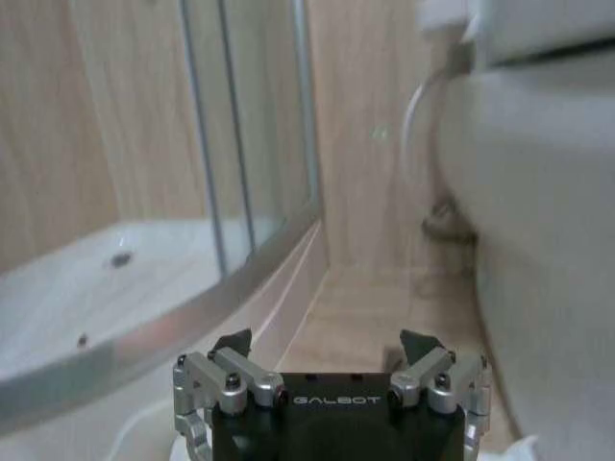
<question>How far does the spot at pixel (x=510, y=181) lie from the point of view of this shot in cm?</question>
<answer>approximately 37.3 cm</answer>
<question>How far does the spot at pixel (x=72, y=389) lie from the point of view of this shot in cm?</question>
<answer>approximately 46.9 cm</answer>
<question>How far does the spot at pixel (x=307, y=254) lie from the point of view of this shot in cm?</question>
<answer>approximately 90.7 cm</answer>
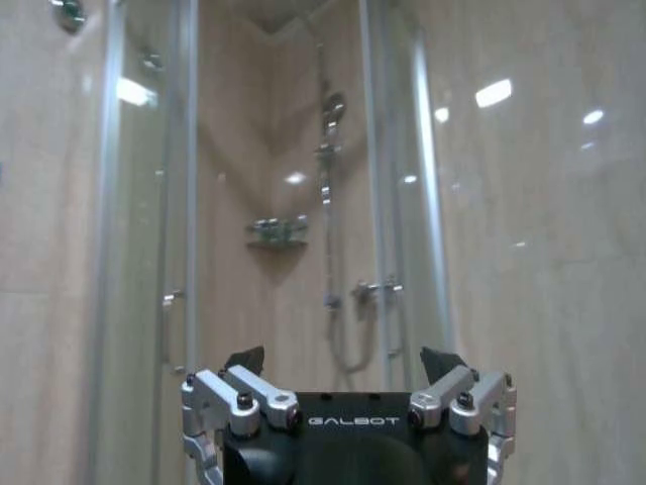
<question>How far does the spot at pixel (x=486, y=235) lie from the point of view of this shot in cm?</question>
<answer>approximately 124.2 cm</answer>
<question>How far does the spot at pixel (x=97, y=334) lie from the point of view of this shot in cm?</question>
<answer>approximately 104.3 cm</answer>
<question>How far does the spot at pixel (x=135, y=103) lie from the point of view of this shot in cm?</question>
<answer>approximately 112.8 cm</answer>
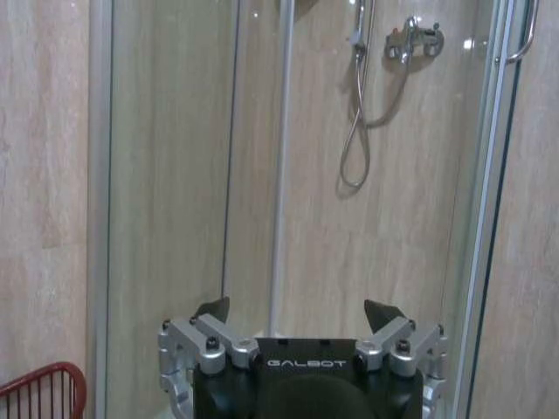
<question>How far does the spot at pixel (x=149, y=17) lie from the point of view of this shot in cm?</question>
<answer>approximately 74.0 cm</answer>
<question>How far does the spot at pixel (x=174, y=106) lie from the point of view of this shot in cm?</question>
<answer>approximately 84.4 cm</answer>
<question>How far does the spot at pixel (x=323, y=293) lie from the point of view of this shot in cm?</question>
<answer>approximately 131.9 cm</answer>
